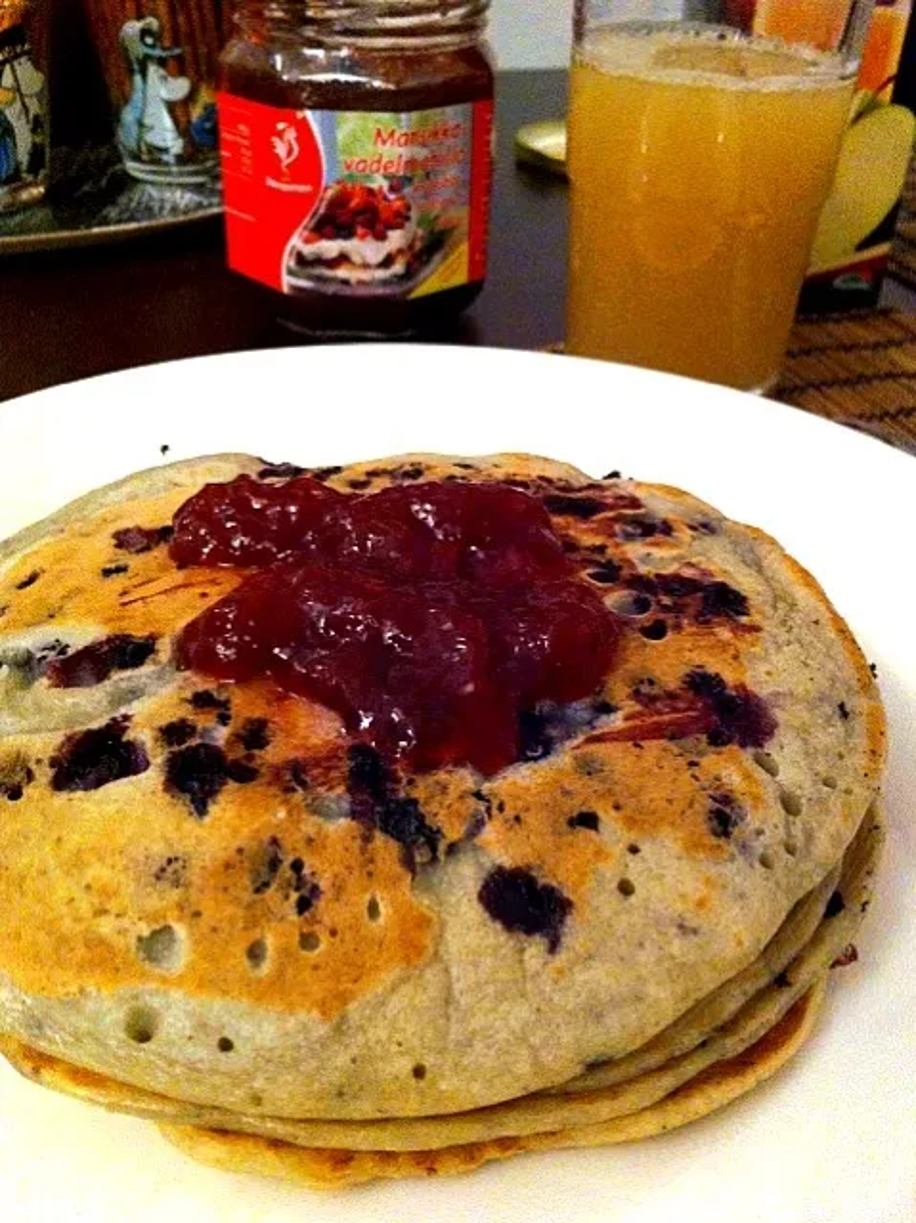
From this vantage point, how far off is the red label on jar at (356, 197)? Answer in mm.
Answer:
roughly 489 millimeters
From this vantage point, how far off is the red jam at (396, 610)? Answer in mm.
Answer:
roughly 328 millimeters
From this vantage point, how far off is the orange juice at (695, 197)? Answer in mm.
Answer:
roughly 486 millimeters
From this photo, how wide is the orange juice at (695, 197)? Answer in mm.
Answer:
roughly 65 millimeters
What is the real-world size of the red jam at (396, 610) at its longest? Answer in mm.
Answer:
roughly 80 millimeters
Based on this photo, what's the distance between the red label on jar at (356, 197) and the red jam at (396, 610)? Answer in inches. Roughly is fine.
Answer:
roughly 8 inches
